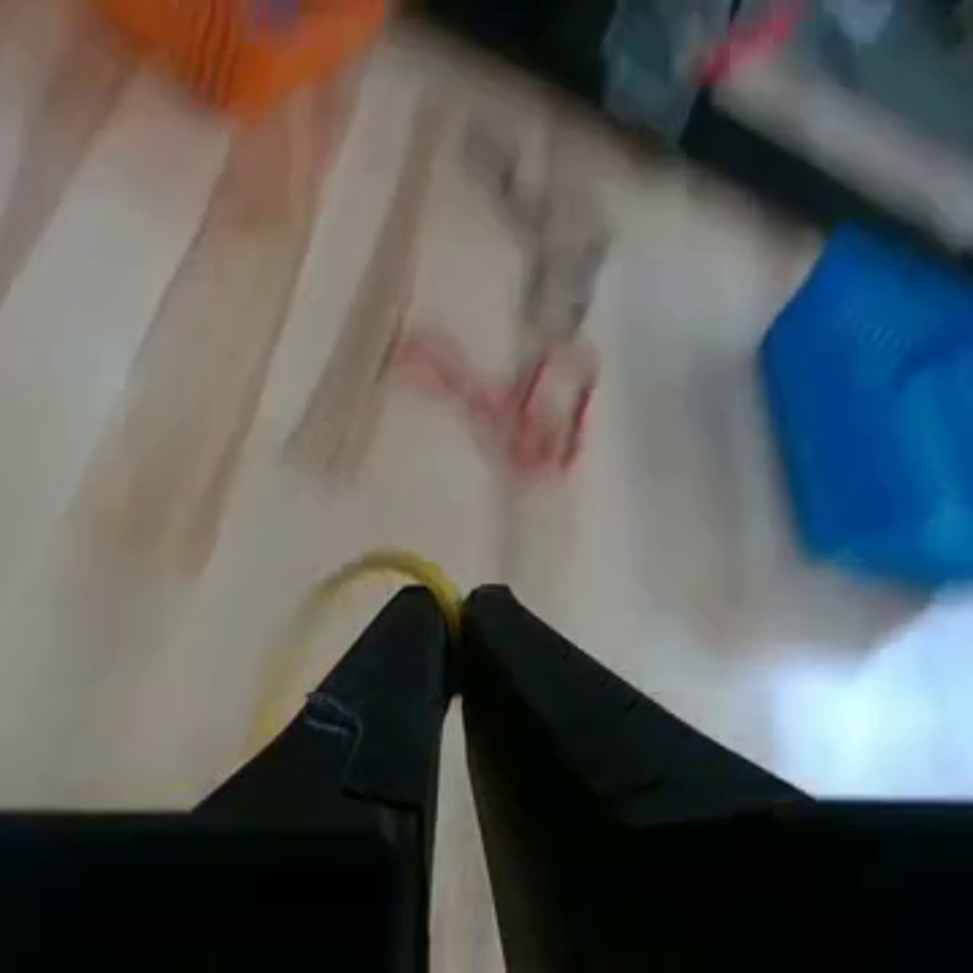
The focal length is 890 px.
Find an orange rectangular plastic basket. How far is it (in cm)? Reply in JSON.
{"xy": [250, 50], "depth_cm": 32.2}
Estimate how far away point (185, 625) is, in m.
0.252
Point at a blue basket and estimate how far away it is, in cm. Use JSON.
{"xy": [920, 333], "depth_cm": 44.7}
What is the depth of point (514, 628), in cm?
9.1
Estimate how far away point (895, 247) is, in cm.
53.3
